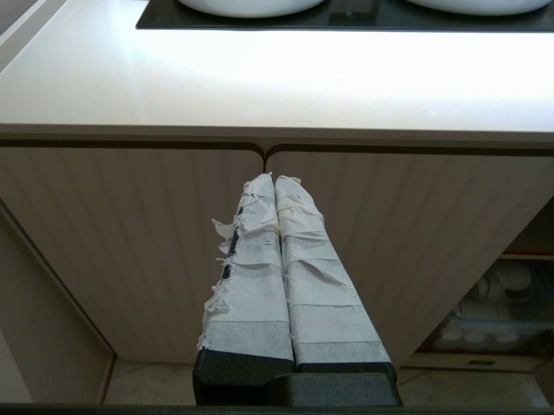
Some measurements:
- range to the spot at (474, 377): 122.0 cm.
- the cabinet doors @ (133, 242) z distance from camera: 64.3 cm.
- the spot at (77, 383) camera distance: 93.8 cm.
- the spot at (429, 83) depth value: 55.6 cm.
